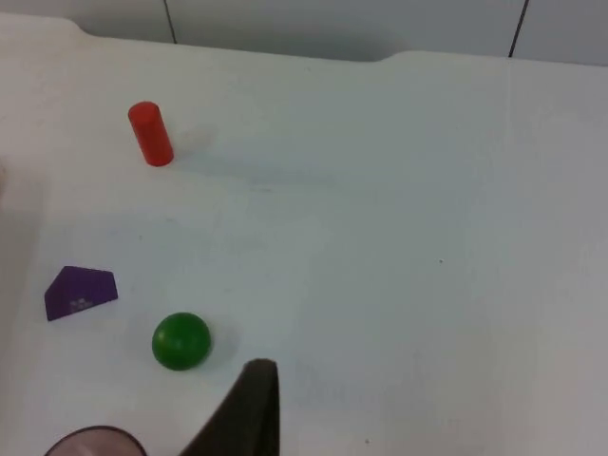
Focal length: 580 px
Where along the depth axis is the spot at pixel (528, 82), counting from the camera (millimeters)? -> 656mm
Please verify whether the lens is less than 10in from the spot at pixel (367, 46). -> No
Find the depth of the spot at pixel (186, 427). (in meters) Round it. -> 0.43m
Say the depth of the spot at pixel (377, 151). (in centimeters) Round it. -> 60cm
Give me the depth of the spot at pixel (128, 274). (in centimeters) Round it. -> 51cm
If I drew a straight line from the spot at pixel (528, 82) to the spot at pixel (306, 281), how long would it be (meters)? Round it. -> 0.36m
